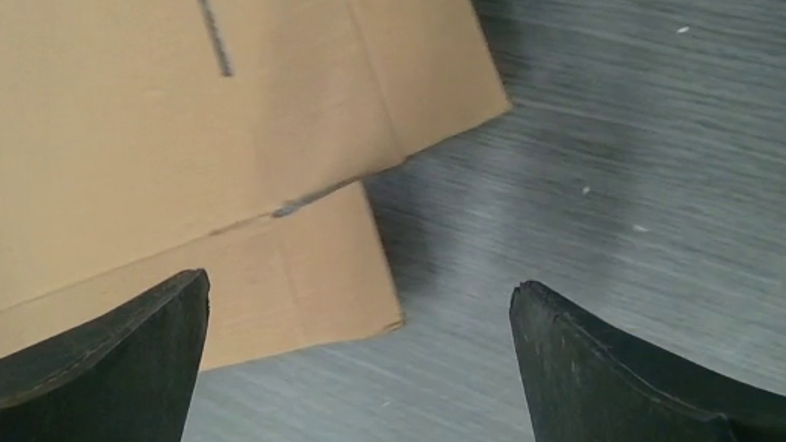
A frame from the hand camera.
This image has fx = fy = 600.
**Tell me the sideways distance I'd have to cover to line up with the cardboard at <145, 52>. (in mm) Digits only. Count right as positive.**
-99

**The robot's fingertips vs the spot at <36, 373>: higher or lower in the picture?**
Higher

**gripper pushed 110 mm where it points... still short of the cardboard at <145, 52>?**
Yep

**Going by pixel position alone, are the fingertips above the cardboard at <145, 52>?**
Nope

